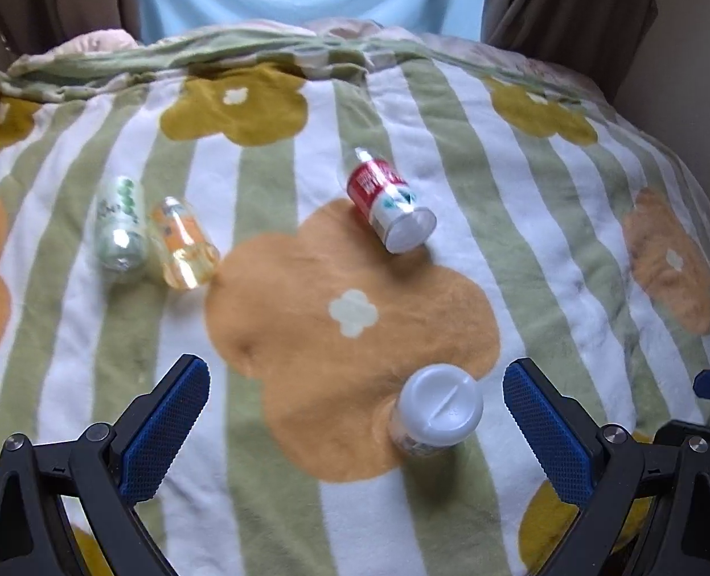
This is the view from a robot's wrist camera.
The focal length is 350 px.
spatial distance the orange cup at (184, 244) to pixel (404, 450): 287 mm.
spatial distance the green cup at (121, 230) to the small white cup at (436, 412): 351 mm.
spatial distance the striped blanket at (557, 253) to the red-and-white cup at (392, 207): 255 mm.
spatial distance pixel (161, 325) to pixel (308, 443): 189 mm.
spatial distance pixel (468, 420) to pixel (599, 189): 489 mm.
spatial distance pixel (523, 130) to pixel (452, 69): 208 mm.
